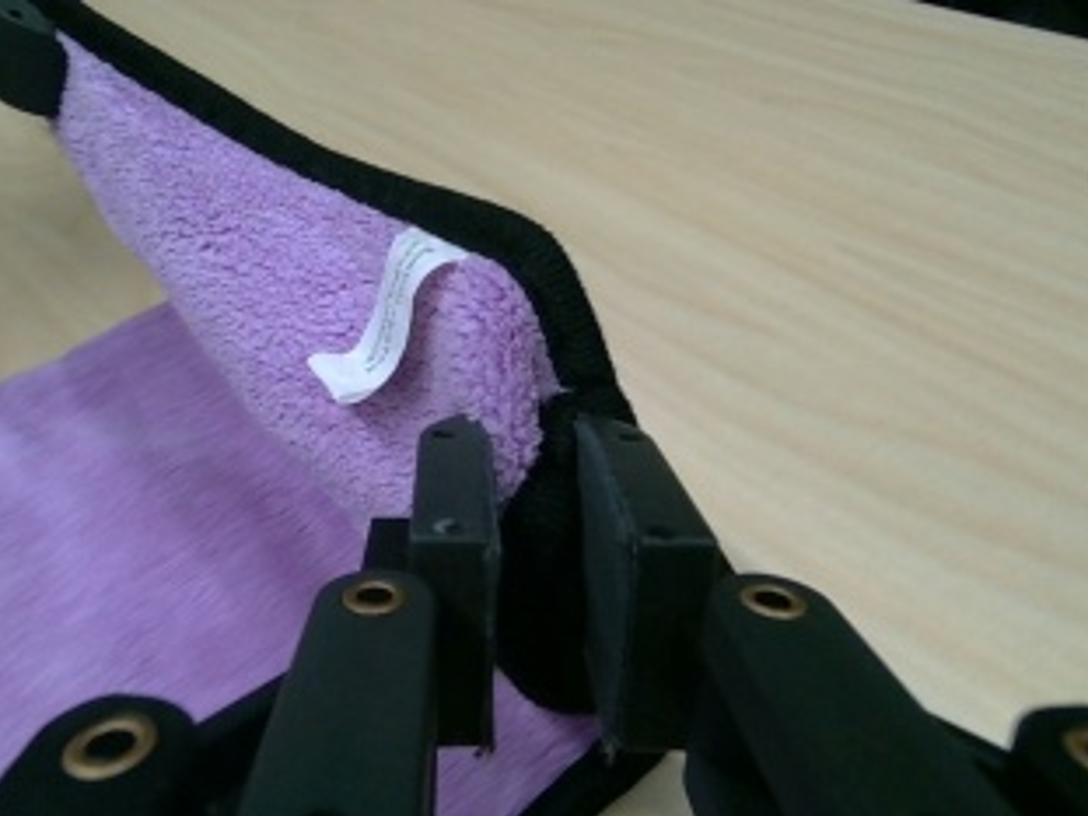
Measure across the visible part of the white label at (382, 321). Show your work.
Real span ≈ 3.0 cm
Endpoints: (332, 393), (441, 238)
Span in pixels = sqrt((441 - 332)^2 + (393 - 238)^2) = 189 px
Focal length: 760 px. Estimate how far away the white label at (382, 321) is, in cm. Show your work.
Depth = focal length * real span / span in pixels = 760 * 3.0 / 189 = 12.1 cm
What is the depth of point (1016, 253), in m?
0.231
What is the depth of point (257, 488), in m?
0.209
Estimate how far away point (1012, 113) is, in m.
0.280
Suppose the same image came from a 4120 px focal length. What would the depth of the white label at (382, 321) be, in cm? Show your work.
Depth = focal length * real span / span in pixels = 4120 * 3.0 / 189 = 65.4 cm
